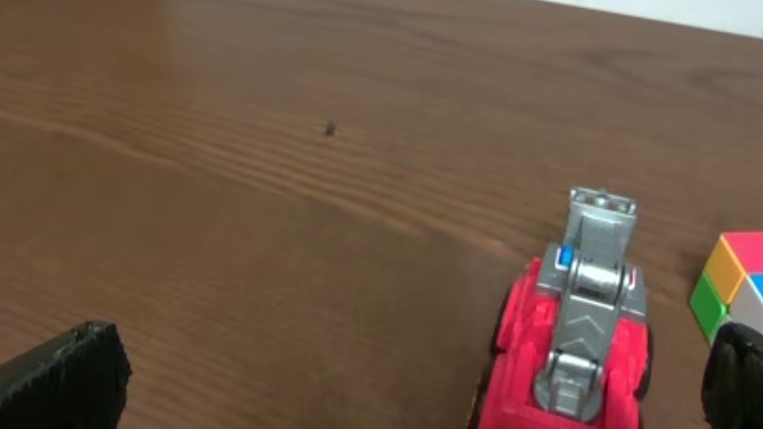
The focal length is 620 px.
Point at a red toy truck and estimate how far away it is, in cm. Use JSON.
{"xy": [556, 414], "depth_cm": 21.1}
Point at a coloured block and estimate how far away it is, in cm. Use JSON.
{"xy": [707, 301], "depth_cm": 28.9}
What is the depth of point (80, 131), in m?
0.409
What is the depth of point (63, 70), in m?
0.472
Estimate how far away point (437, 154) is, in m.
0.402
